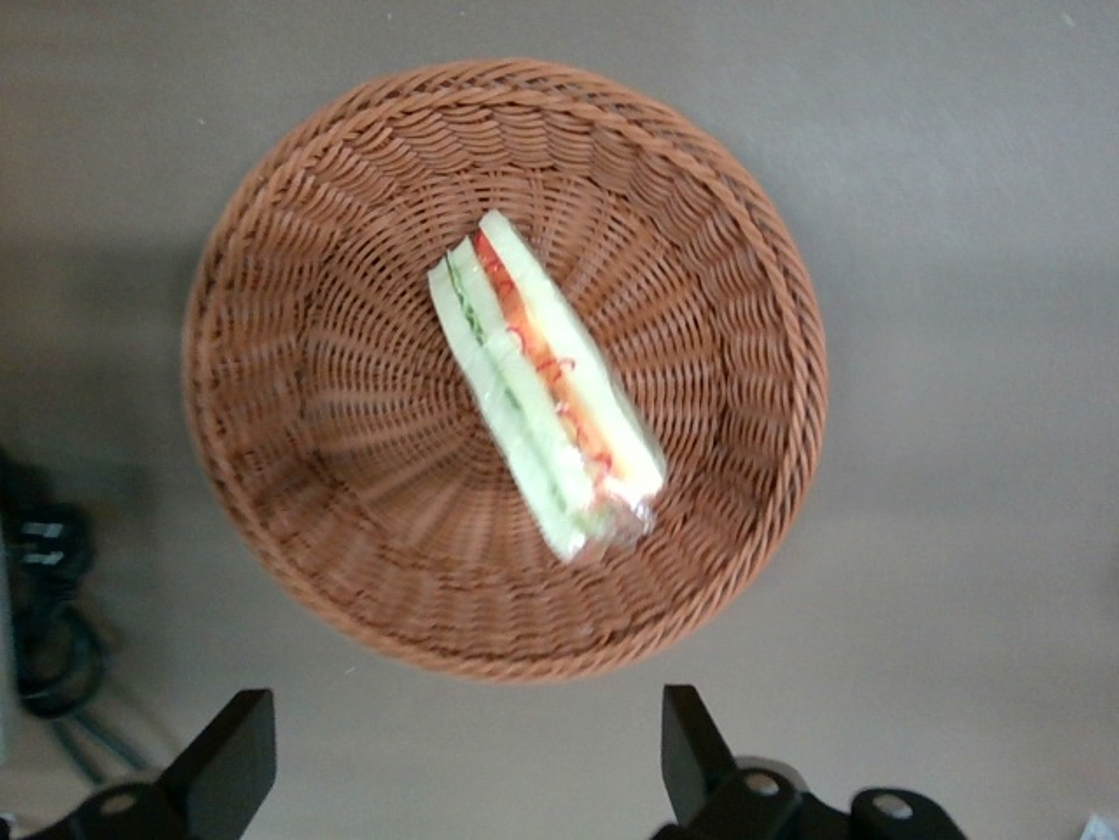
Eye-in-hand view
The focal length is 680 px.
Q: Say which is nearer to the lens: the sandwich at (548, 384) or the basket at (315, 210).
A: The sandwich is closest.
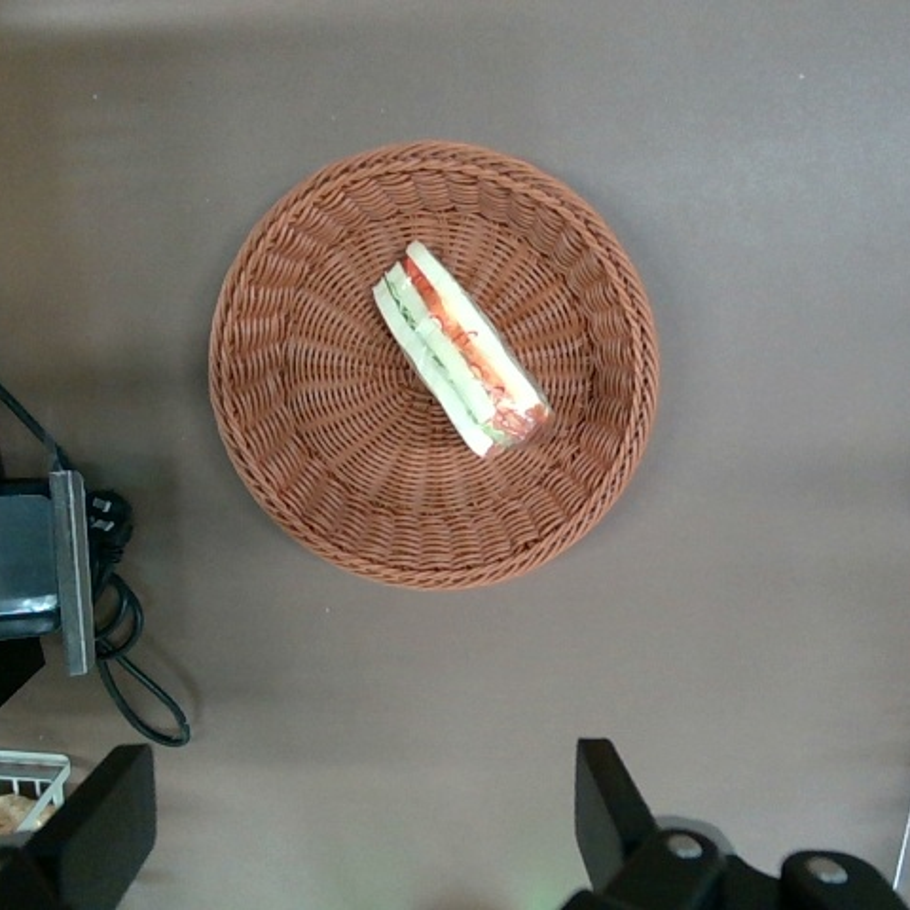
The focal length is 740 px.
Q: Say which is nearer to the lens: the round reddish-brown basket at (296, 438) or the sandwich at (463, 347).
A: The sandwich is closest.
